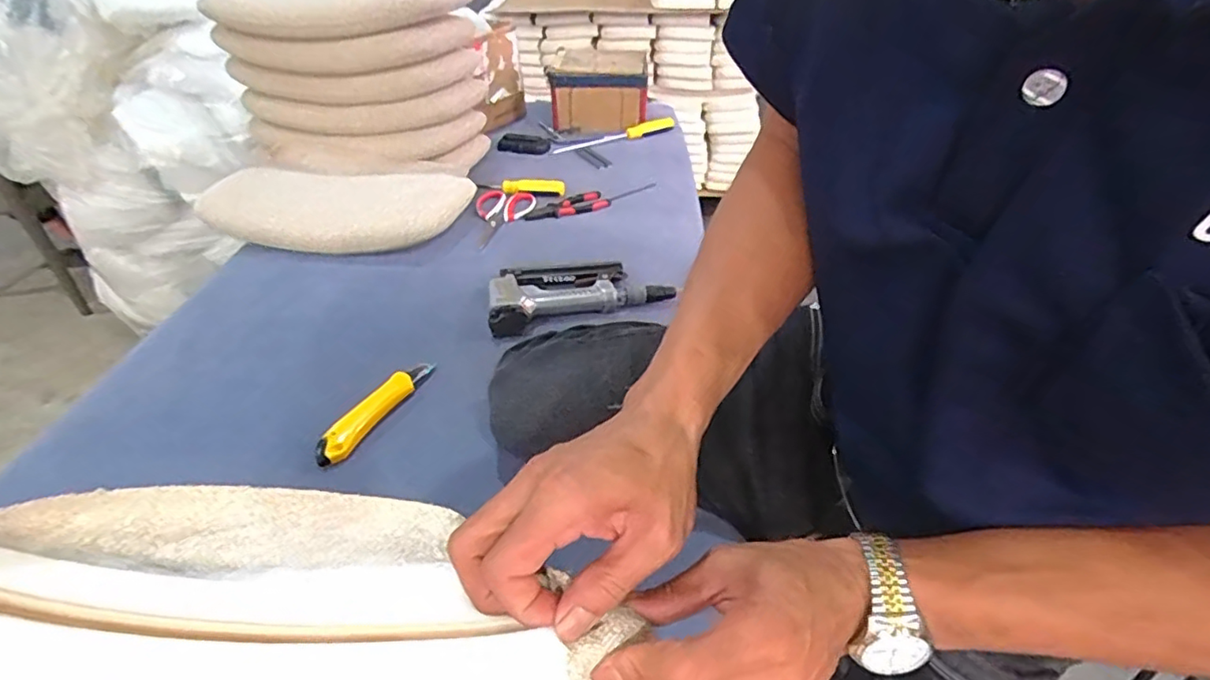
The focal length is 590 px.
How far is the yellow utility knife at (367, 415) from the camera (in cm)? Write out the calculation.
Edges: (423, 363), (320, 467)
Real size across the line of sight ≈ 16.2 cm
Apparent size = √((423 − 320)² + (467 − 363)²) = 146 px
Distance from the camera = focal length × real size ÷ apparent size = 590 × 16.2 ÷ 146 = 65.5 cm
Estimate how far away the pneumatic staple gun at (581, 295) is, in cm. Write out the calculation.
Edges: (489, 330), (674, 287)
Real size across the line of sight ≈ 26.5 cm
Apparent size = √((674 − 489)² + (330 − 287)²) = 190 px
Distance from the camera = focal length × real size ÷ apparent size = 590 × 26.5 ÷ 190 = 82.3 cm
